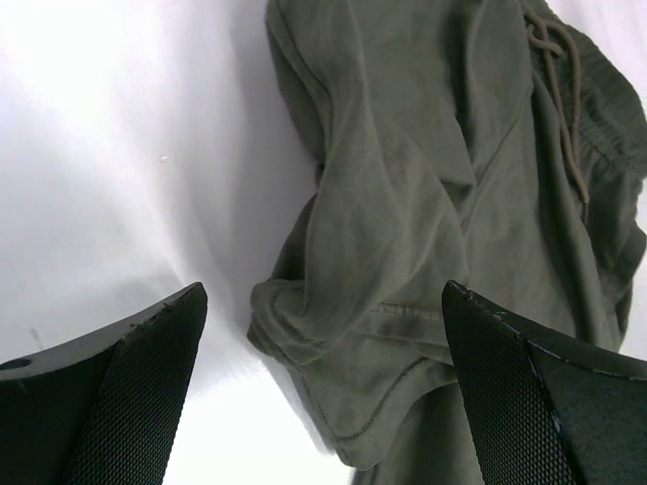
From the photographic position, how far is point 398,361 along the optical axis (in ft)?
0.712

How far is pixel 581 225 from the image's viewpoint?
318 millimetres

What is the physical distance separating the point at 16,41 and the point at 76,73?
2.2 cm

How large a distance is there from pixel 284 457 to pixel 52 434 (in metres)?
0.153

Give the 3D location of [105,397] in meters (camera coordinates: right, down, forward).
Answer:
(-0.046, 0.033, 0.085)

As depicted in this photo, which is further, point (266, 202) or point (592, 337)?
point (592, 337)

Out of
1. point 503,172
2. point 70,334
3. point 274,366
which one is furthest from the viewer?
point 503,172

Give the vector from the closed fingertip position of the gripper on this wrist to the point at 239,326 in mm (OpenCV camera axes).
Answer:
(-38, 22, 46)

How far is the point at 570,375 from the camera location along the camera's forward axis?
0.073m

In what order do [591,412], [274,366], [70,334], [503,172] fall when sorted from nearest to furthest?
[591,412], [70,334], [274,366], [503,172]

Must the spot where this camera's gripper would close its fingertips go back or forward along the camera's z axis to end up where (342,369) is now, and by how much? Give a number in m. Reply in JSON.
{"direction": "forward", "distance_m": 0.049}

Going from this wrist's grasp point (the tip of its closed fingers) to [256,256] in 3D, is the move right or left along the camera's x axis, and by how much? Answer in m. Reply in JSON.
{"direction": "left", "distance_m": 0.032}

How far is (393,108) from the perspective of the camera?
0.744 feet

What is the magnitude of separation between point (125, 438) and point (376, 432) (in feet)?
0.468

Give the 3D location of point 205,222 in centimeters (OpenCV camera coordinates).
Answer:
(-5.6, -1.1, 19.3)

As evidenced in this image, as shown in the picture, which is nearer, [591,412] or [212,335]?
[591,412]

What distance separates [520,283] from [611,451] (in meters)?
0.238

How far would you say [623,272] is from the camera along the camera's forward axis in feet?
1.110

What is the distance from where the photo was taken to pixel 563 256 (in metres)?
0.315

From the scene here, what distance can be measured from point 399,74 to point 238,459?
224 millimetres

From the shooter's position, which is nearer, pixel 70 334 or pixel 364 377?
pixel 70 334

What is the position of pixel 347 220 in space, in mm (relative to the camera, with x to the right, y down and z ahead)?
(10, -10, 160)

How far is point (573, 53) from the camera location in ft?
1.026

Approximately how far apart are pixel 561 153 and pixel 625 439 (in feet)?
1.063

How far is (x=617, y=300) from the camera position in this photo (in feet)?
1.123

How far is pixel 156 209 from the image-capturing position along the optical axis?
18.2 cm

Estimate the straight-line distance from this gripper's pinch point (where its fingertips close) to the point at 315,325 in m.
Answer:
0.027
